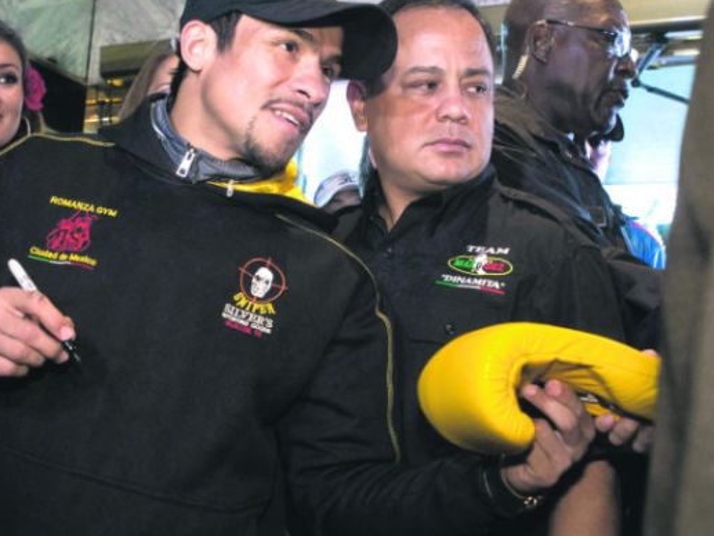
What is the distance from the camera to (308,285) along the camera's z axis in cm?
142

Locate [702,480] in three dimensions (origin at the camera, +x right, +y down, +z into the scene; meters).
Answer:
(0.18, 0.11, 0.53)

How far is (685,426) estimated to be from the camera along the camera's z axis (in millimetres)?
550

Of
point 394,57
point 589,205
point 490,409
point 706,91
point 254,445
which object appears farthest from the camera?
point 589,205

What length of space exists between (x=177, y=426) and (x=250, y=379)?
12cm

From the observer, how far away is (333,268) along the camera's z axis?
1446mm

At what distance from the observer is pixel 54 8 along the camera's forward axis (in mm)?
5378

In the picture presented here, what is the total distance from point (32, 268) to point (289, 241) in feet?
1.22

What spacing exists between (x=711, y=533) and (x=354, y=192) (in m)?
2.25

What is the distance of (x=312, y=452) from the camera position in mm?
1431

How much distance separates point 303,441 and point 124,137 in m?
0.54

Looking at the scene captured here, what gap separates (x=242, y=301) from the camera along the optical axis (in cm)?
137

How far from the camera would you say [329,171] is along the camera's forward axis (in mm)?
4433

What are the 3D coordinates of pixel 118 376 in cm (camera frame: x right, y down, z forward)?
(-32, 14, 129)

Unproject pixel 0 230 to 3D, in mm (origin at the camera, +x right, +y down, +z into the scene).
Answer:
(-525, -56, 1415)

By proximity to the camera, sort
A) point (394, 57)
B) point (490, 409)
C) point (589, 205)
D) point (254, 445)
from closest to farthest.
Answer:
1. point (490, 409)
2. point (254, 445)
3. point (394, 57)
4. point (589, 205)

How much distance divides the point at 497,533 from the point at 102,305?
0.68 metres

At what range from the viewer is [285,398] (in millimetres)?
1382

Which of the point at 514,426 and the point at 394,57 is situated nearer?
the point at 514,426

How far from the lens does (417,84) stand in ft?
5.90

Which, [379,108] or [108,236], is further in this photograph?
[379,108]

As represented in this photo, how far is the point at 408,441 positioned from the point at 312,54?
2.06 feet

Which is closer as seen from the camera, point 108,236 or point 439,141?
point 108,236
